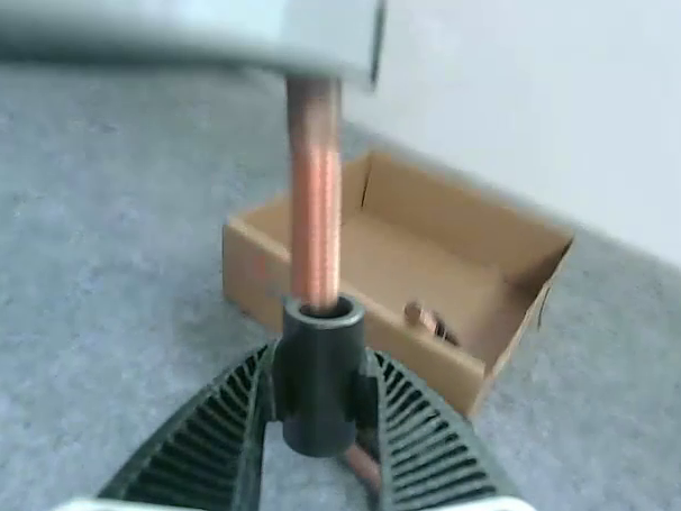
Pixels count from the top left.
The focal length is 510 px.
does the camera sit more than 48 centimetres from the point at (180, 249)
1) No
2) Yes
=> 1) No
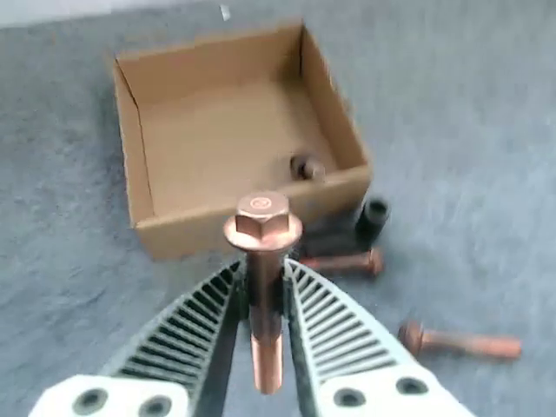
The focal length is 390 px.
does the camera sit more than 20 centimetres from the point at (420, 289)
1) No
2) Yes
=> 2) Yes
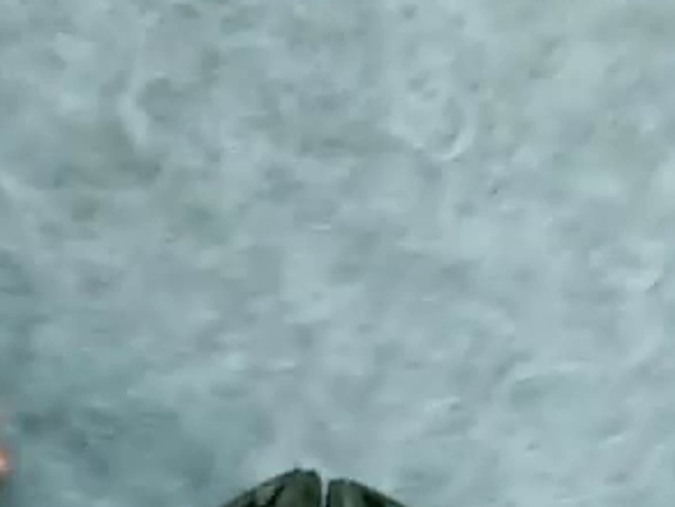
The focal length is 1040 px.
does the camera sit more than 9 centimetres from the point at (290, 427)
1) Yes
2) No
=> 1) Yes
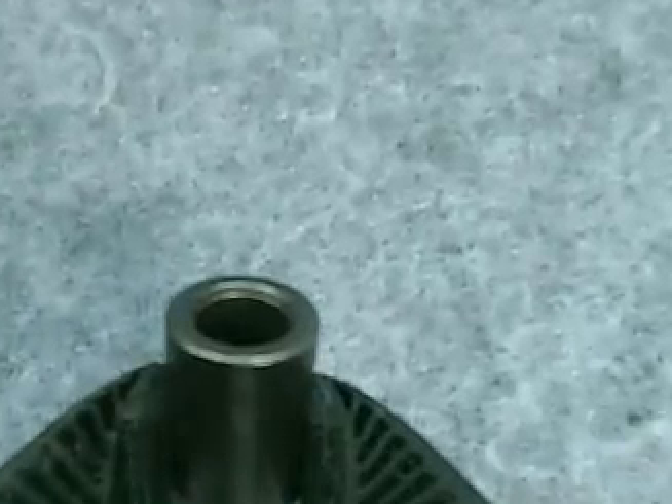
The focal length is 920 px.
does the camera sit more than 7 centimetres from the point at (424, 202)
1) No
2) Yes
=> 2) Yes
